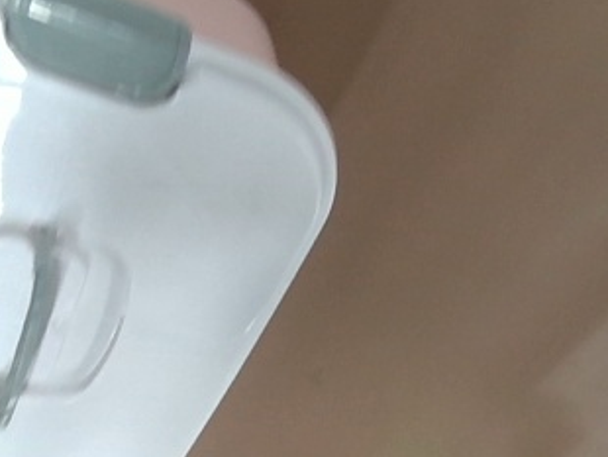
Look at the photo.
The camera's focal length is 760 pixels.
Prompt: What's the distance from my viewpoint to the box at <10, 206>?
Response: 33.7 centimeters

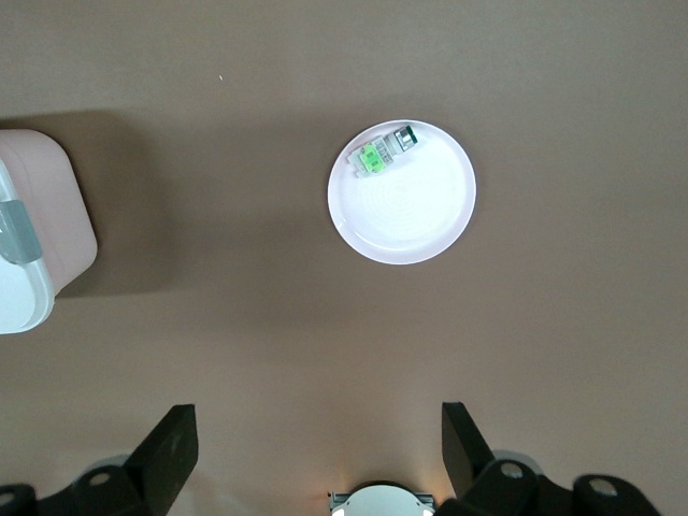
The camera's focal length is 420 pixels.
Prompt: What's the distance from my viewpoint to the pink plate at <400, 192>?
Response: 53.7 centimeters

